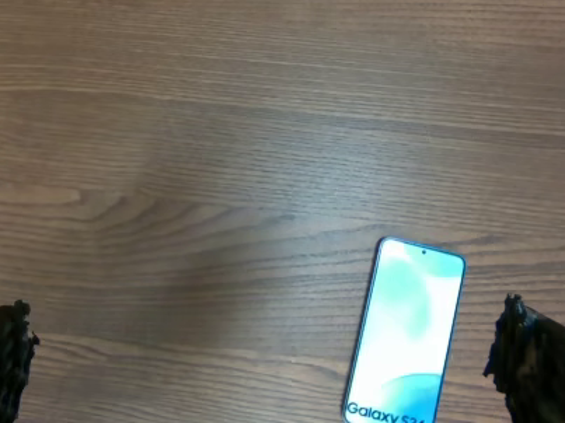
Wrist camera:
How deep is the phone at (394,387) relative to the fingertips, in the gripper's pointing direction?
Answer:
Something like 18.8 cm.
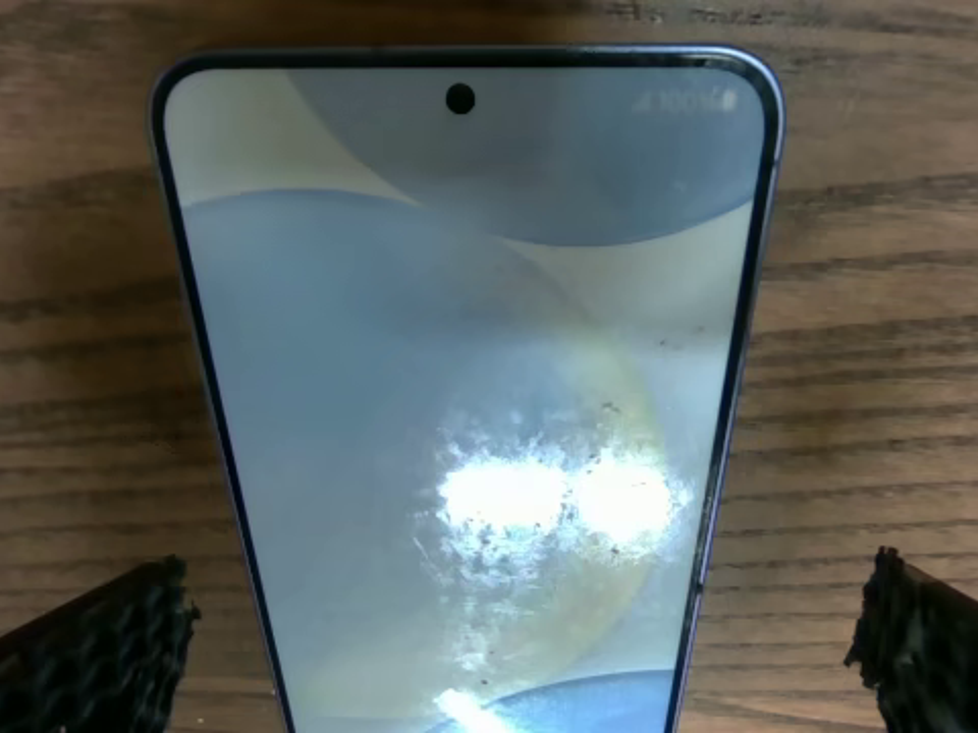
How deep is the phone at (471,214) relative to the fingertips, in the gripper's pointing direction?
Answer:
Something like 1.2 cm.
